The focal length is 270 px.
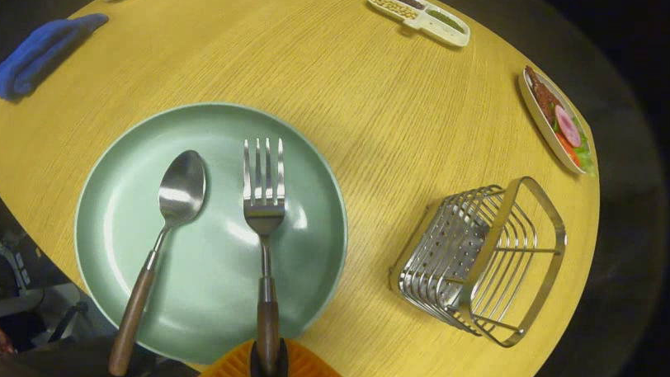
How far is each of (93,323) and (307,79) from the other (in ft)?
3.553

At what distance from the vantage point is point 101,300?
0.123m

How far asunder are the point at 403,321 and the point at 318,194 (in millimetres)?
140

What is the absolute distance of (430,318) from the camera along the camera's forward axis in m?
0.204

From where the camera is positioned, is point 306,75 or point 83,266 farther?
point 306,75

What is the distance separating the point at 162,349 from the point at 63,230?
0.164 meters

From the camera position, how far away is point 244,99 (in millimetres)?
219

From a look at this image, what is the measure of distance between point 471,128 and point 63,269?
439mm

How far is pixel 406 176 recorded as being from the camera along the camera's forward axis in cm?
22.9

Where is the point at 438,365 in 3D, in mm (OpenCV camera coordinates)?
(115, 182, 195)

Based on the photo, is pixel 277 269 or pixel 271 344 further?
pixel 277 269

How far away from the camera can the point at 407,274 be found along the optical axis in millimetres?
183

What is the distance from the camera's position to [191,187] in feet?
0.572

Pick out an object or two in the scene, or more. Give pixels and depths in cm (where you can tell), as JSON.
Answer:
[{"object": "fork", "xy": [265, 214], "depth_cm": 16.4}, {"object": "green plate", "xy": [112, 201], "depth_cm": 16.0}, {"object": "spoon", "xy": [165, 234], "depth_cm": 16.3}, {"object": "wire cutlery holder", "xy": [483, 259]}, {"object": "wooden table", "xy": [315, 60], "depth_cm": 24.5}, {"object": "salad dish", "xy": [557, 123]}]

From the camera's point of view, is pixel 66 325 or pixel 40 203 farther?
pixel 66 325

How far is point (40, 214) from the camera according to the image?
0.485 feet

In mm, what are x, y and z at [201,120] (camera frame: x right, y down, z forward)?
(-98, -65, 186)

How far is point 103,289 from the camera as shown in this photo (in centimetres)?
13.1
